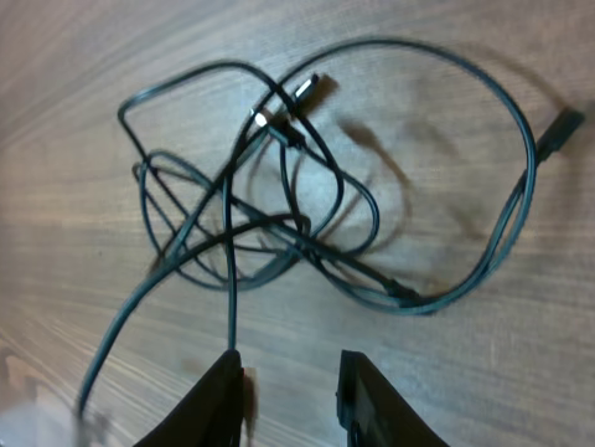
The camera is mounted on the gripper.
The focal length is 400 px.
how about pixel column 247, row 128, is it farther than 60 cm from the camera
No

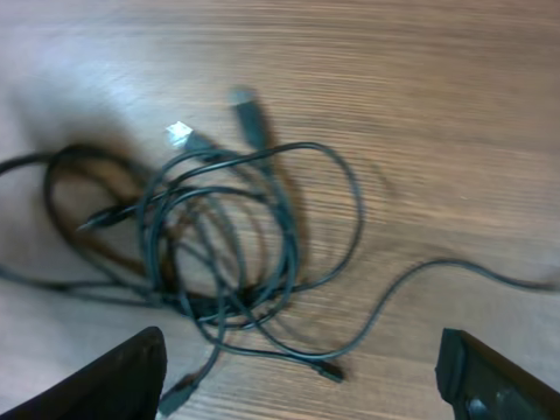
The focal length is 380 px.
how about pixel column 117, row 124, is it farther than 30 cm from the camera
No

